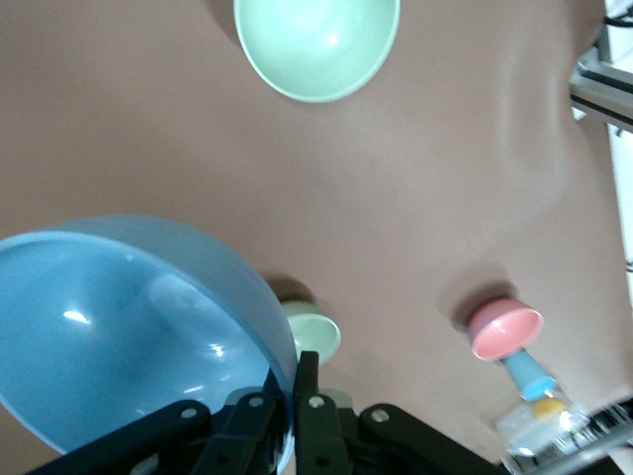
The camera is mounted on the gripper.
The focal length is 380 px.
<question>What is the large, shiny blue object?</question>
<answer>A bowl</answer>
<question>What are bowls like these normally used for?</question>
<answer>Holding food</answer>
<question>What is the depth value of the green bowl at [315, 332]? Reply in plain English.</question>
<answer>Looks like 571 millimetres.</answer>
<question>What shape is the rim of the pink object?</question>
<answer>The rim of the pink object is round.</answer>
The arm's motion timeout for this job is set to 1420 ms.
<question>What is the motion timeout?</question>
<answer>1420 ms</answer>
